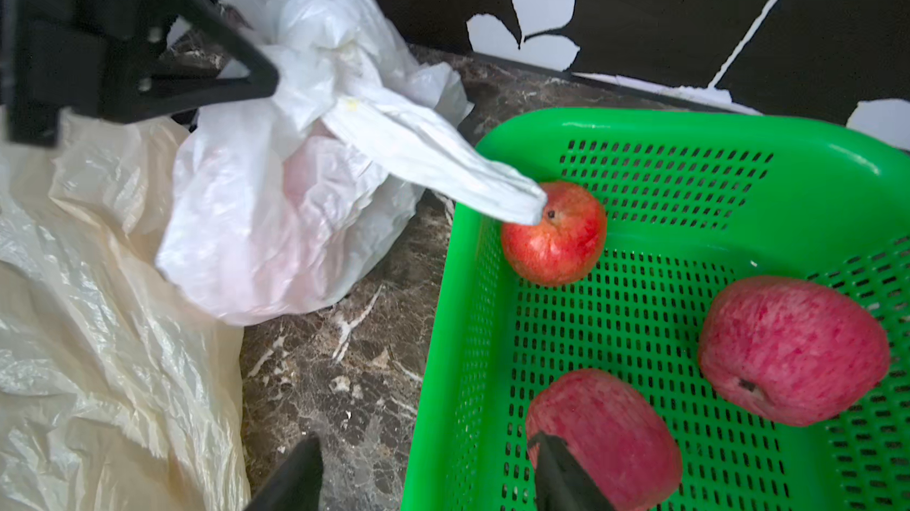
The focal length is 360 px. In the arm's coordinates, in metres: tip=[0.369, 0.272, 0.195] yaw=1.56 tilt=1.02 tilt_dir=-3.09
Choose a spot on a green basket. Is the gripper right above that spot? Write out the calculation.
Green basket: pixel (695, 124)
Going straight down, the gripper lands at: (453, 473)
Gap right in the picture ≈ 0.164 m
Gap up in the picture ≈ 0.183 m
Picture right, in the arm's axes = (cos(yaw), sin(yaw)) = (cos(1.56), sin(1.56)) = (0.011, 1.000)
Picture up, in the arm's axes = (-sin(yaw), cos(yaw)) = (-1.000, 0.011)
Move = gap right × picture right + gap up × picture up = 0.164 × (0.011, 1.000) + 0.183 × (-1.000, 0.011) = (-0.181, 0.166) m
Goal = tip + move = (0.369, 0.272) + (-0.181, 0.166) = (0.188, 0.438) m
Length of the move = √((-0.181)² + 0.166²) = 0.246 m
Lined up (within 0.02 m)? 0.246 ≥ 0.02, so no
